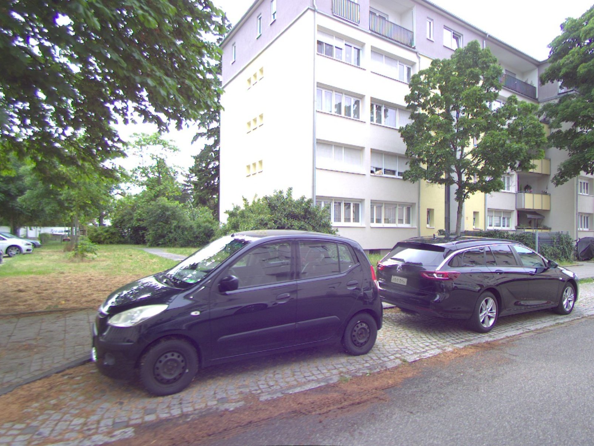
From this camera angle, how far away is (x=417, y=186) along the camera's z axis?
73.1 ft

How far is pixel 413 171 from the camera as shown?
17704 mm

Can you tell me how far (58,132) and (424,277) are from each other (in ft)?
32.0

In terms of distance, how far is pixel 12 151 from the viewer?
970 cm

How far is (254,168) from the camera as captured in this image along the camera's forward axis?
75.4 feet

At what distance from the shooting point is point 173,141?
38828 millimetres

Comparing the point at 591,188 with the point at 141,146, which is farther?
the point at 141,146

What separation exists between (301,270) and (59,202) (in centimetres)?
2410

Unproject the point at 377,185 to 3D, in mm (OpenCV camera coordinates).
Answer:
(4494, -2027, 20445)

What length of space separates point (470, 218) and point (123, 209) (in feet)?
105

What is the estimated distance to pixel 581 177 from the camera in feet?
97.8

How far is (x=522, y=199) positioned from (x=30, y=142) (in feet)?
100

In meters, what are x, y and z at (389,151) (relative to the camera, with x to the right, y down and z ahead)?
(5.49, -4.06, 21.46)

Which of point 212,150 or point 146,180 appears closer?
point 146,180

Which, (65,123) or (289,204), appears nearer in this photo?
(65,123)

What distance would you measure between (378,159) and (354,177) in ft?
7.83

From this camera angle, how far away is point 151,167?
3797 cm

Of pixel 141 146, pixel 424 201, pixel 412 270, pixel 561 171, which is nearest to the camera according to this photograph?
pixel 412 270

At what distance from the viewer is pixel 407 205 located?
74.0 feet

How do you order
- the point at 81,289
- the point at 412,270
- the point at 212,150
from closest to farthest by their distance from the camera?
the point at 412,270 < the point at 81,289 < the point at 212,150

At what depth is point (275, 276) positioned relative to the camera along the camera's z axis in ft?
15.6

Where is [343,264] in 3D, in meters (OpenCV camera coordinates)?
(0.62, 0.52, 4.82)

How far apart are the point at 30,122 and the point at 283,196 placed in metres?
9.41
